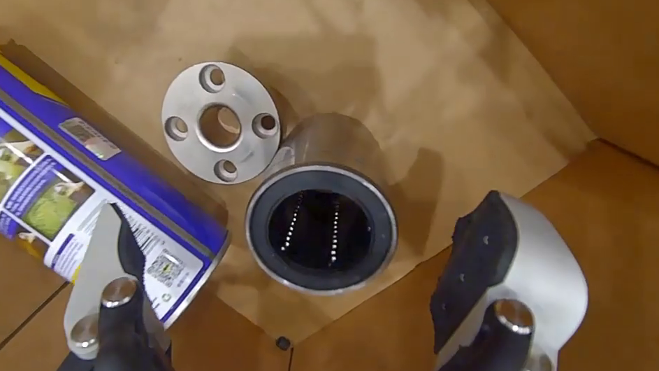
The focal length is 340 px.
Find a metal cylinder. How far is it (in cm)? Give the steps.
Position in the image: (320, 223)
Edge pixels: (246, 221), (384, 192)
Apparent size = √((384 − 246)² + (221 − 192)²) = 141 px
True size ≈ 4.5 cm
Distance = focal length × true size / apparent size = 340 × 4.5 / 141 = 10.9 cm
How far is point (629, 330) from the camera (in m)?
0.095
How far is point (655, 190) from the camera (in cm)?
11.3
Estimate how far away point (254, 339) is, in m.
0.219
